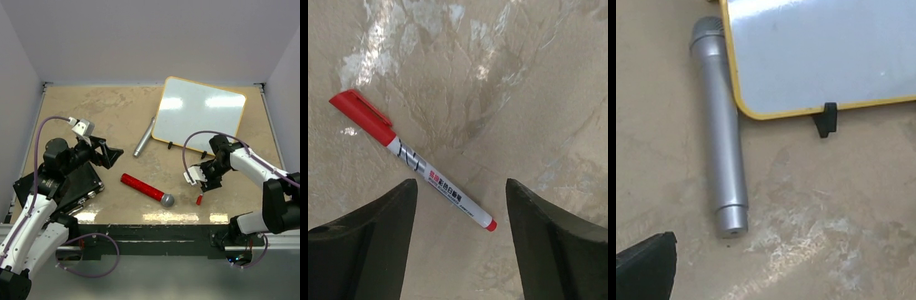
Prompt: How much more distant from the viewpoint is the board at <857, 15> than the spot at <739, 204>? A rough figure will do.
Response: The board at <857, 15> is farther from the camera than the spot at <739, 204> by 9 cm.

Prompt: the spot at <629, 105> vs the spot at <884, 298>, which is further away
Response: Of the spot at <629, 105> and the spot at <884, 298>, the more remote from the camera is the spot at <629, 105>.

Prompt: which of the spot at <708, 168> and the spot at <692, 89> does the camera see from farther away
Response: Out of the spot at <708, 168> and the spot at <692, 89>, the one further from the camera is the spot at <692, 89>.

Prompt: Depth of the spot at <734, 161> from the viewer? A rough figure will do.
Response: The spot at <734, 161> sits 39 cm from the camera.

